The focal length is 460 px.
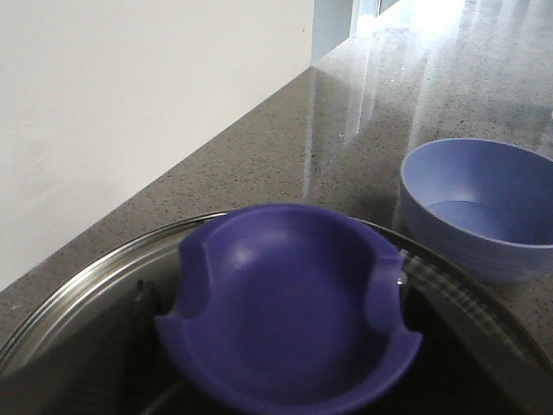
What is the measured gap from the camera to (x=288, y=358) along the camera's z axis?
101mm

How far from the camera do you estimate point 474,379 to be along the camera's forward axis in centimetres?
8.5

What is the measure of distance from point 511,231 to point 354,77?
38.1 centimetres

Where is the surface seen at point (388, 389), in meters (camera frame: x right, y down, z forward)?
(0.022, 0.036, 0.092)

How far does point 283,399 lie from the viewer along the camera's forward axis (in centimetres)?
9.2

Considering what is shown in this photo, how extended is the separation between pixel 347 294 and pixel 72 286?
0.341 feet

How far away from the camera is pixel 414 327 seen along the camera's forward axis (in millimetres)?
115

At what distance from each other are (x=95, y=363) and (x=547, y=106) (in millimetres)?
721

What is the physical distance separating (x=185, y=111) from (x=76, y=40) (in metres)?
0.157

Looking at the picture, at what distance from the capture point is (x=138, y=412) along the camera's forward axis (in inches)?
5.65

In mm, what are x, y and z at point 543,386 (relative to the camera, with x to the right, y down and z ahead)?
(42, 28, 74)

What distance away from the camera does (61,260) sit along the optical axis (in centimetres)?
37.6

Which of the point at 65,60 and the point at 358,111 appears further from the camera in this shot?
the point at 358,111

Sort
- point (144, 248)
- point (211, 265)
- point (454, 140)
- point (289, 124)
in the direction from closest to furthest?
point (211, 265) → point (144, 248) → point (454, 140) → point (289, 124)

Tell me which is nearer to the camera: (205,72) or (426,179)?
(426,179)

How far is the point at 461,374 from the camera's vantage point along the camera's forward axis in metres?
0.090

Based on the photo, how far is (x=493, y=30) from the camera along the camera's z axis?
3.047 ft

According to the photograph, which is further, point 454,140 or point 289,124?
point 289,124

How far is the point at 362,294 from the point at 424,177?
0.340m

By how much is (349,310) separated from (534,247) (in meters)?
0.253

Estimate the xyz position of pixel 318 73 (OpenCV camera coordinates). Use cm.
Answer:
(6.6, -21.3, 71.5)

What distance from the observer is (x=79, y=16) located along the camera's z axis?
0.339m

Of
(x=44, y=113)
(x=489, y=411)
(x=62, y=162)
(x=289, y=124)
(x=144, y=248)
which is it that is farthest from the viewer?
(x=289, y=124)
